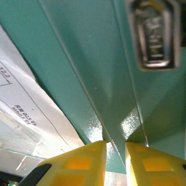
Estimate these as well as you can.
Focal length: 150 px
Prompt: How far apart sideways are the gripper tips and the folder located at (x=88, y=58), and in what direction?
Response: 1.0 centimetres to the left

